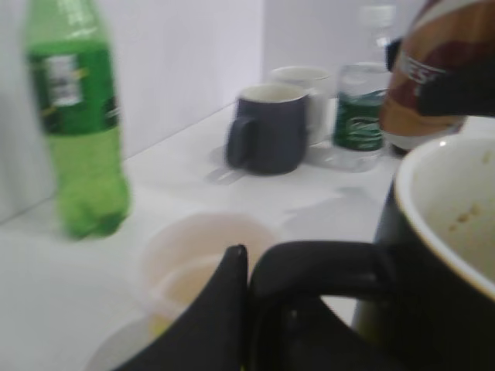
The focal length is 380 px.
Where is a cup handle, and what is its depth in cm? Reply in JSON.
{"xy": [241, 131], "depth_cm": 39.2}
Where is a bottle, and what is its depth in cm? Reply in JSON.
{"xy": [67, 45], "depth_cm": 26.1}
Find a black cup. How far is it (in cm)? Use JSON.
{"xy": [267, 135], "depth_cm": 41.0}
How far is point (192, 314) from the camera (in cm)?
7.7
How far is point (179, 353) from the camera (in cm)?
6.4
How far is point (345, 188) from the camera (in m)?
0.403
